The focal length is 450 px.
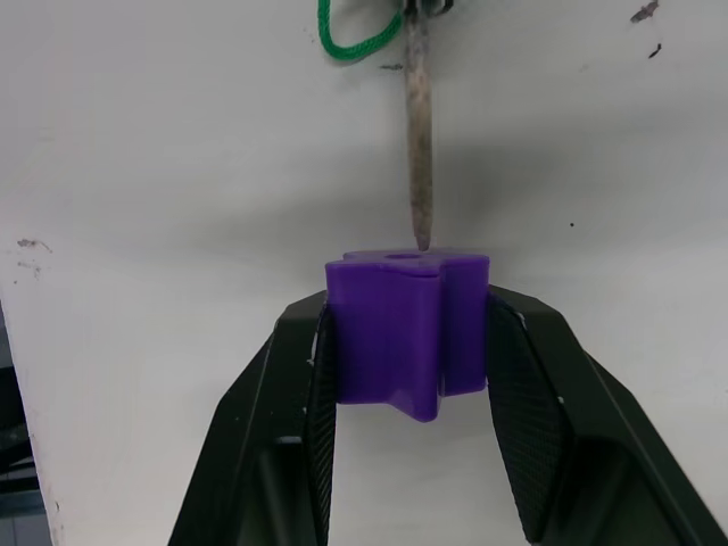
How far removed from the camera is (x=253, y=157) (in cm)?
10.5

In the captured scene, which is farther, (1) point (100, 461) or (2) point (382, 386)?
(1) point (100, 461)

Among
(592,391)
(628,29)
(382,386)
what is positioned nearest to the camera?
(592,391)

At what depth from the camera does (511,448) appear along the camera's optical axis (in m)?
0.078

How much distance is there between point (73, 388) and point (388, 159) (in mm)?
94

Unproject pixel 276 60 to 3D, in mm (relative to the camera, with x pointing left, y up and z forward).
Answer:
(21, 49, 103)

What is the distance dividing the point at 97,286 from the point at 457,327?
0.085 meters

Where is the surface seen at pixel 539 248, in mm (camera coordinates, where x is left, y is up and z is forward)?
(-42, 5, 106)

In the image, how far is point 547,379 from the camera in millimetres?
64

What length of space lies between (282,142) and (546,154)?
0.206 feet

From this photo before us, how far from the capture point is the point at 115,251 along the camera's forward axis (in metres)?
0.105

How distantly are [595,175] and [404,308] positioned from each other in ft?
0.206

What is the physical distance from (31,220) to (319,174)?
7.0 cm

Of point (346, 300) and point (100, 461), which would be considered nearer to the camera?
point (346, 300)

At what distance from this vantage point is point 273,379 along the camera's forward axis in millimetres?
66

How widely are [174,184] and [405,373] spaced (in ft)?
0.229

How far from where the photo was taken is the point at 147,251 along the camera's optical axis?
4.15 inches

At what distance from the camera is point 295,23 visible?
10.2 cm

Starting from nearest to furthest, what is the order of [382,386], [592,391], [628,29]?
[592,391]
[382,386]
[628,29]

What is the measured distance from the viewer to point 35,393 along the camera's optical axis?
0.105m

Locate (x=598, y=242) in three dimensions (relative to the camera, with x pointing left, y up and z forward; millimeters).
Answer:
(-57, 7, 107)

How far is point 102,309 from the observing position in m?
0.106
